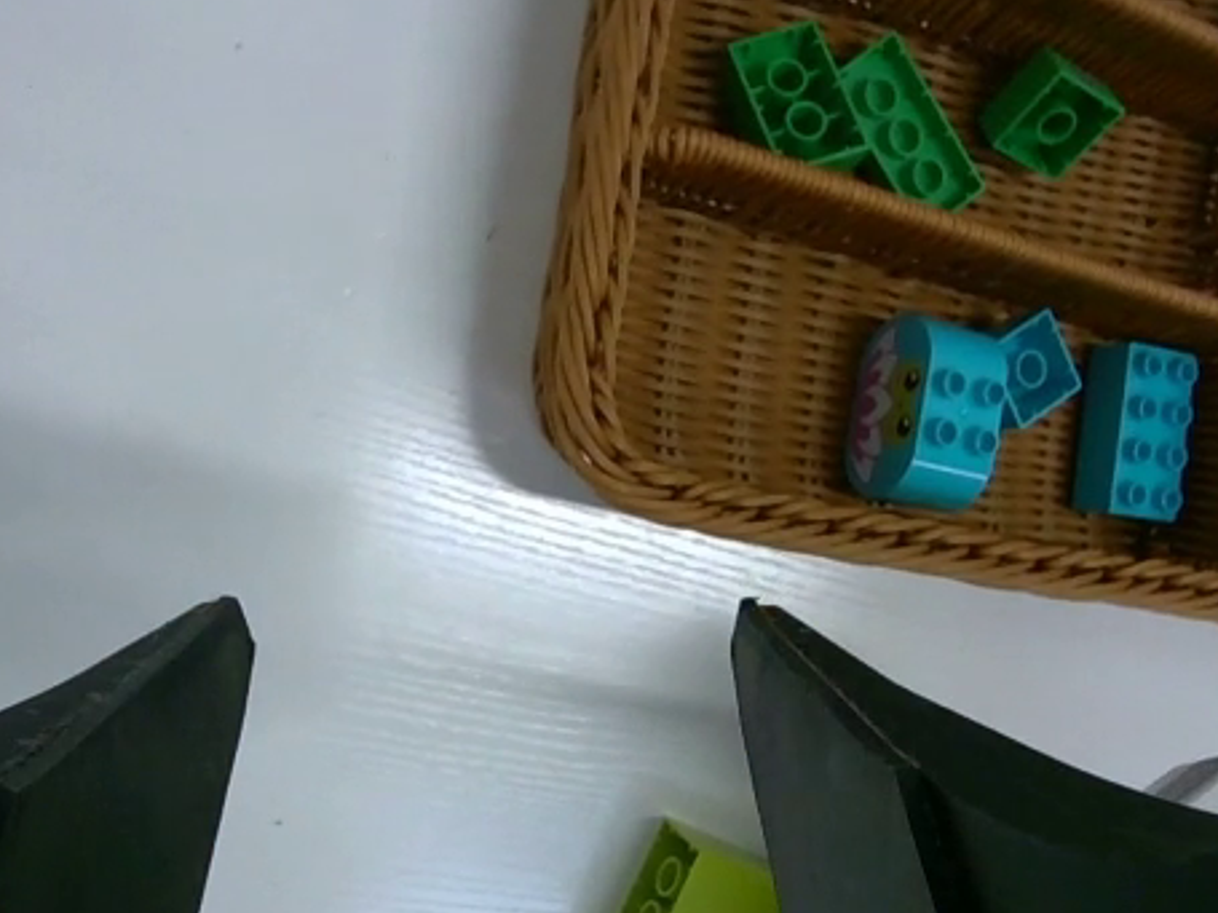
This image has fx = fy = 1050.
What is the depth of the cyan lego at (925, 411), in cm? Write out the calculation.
True size ≈ 4.6 cm
Endpoints: (856, 401), (999, 423)
Size in the image = √((999 − 856)² + (423 − 401)²) = 145 px
Depth = focal length × true size ÷ size in the image = 1050 × 4.6 ÷ 145 = 33.3 cm
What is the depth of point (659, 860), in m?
0.363
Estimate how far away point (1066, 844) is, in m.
0.062
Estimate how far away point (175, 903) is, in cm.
12.1
